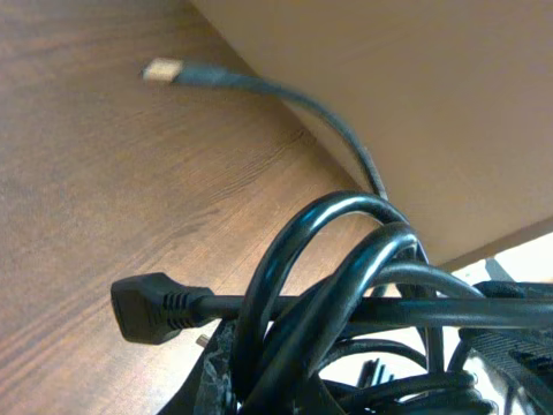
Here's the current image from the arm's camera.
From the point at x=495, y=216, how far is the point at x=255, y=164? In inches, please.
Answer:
18.8
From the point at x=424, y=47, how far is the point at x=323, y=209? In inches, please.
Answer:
26.8
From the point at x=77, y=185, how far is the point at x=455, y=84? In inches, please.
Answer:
24.9
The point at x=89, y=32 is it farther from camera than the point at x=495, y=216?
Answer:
No.
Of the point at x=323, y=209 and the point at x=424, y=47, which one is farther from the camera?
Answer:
point at x=424, y=47
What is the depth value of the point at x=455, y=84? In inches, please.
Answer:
26.5
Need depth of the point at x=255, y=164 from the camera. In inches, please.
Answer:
25.6
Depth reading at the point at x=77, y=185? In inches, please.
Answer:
16.8
